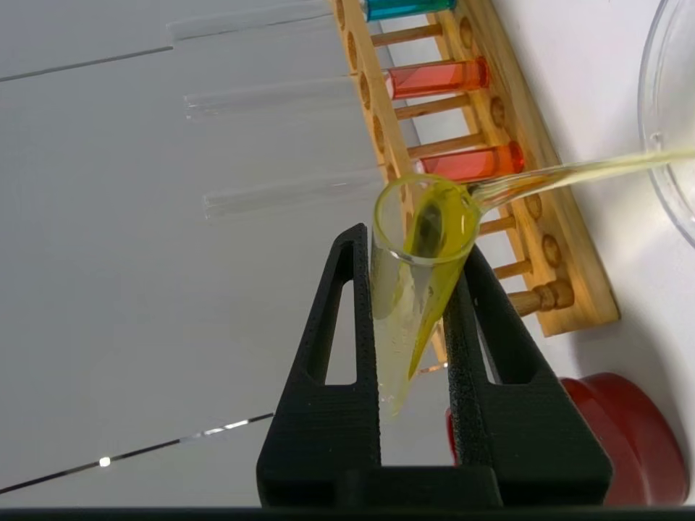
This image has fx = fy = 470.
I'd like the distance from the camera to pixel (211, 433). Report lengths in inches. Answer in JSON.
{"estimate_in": 16.4}
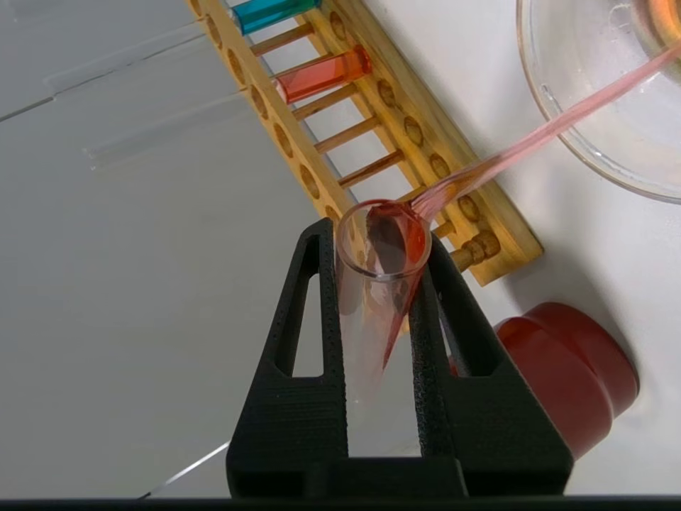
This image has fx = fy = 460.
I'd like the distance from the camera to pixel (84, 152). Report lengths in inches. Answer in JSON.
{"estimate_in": 18.0}
